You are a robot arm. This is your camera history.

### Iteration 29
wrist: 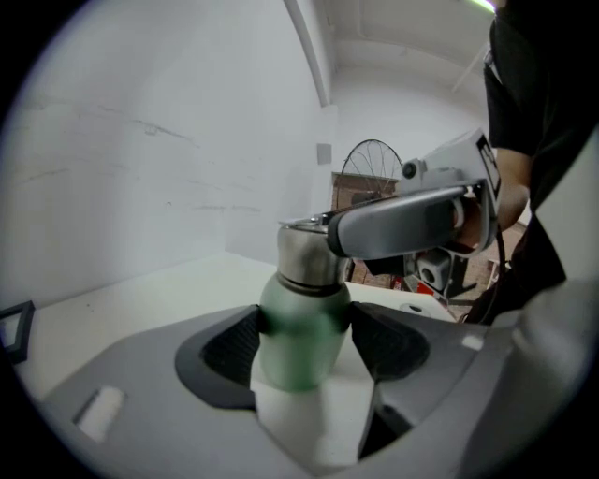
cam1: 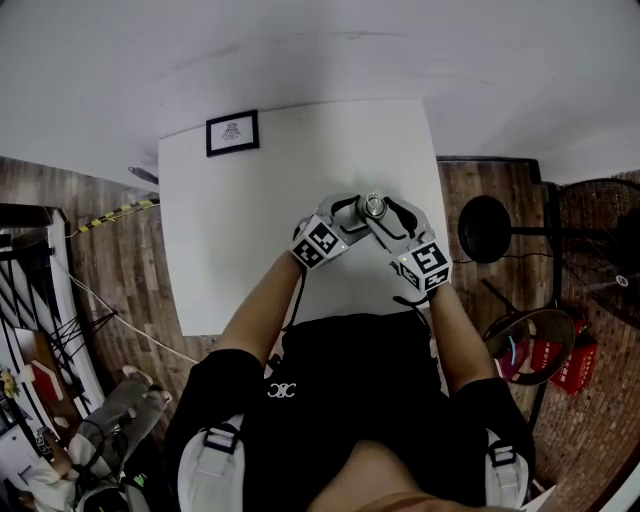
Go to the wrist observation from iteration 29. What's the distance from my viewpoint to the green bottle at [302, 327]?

roughly 0.09 meters


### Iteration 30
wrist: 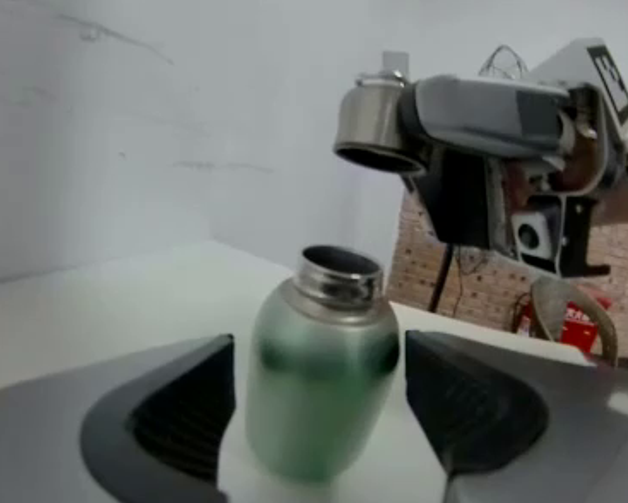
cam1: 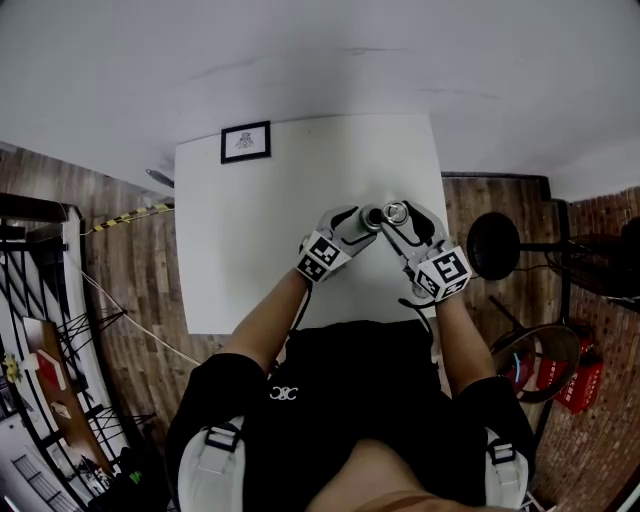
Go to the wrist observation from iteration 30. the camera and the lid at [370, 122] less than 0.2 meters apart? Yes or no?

yes

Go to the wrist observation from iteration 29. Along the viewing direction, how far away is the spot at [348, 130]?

roughly 1.27 meters

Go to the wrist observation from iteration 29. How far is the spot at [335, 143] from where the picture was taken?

roughly 1.32 meters

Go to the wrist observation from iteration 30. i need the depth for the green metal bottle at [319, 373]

roughly 0.09 meters

